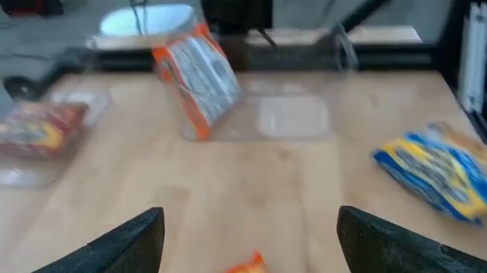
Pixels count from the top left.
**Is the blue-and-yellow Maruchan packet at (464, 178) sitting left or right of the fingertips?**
Right, I think.

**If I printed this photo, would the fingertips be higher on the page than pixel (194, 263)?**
Yes.

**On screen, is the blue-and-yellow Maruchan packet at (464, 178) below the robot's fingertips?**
No.

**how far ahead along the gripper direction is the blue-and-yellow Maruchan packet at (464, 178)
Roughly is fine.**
About 8 inches.

